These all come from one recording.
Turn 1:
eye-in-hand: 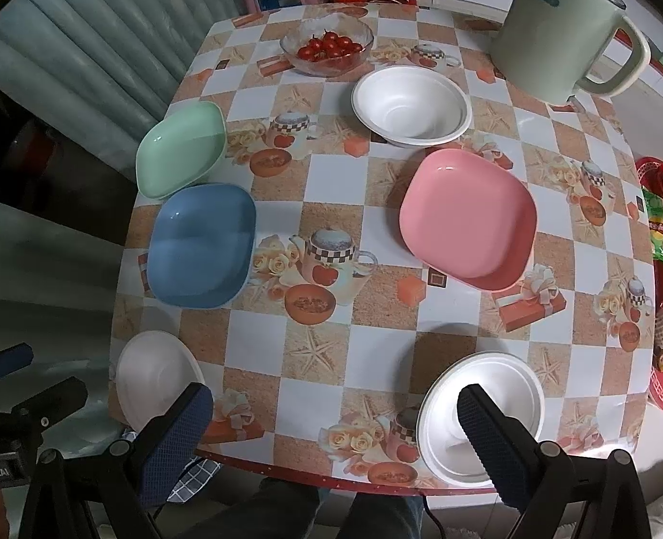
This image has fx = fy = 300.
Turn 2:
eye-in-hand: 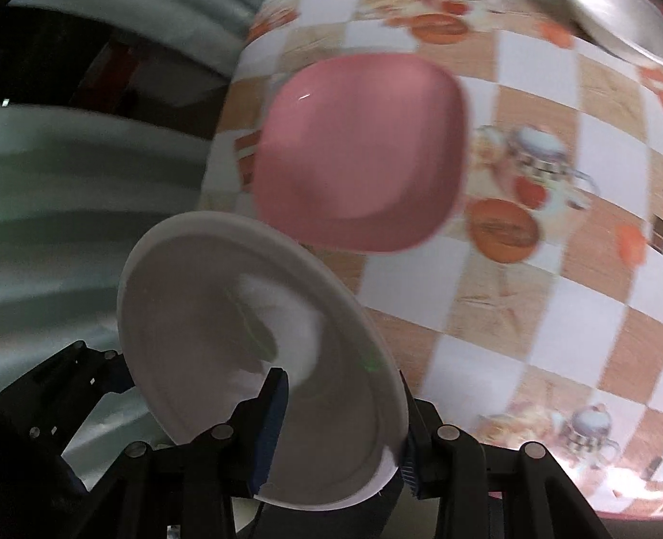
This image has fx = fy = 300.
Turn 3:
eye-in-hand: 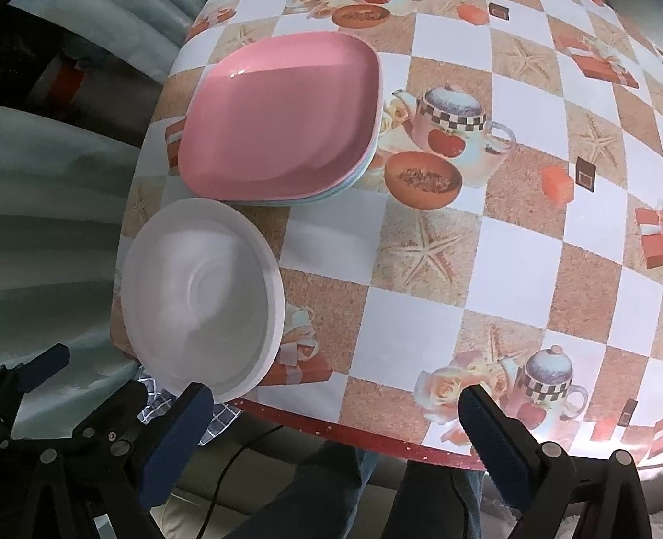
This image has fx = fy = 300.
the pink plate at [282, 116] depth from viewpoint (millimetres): 214
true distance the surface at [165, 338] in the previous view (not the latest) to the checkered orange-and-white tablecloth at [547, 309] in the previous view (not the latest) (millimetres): 246
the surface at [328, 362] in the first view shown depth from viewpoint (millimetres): 299
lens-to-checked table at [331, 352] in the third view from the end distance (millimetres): 300
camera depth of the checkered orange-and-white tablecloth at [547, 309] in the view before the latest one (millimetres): 174
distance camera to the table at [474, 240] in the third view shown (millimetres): 190
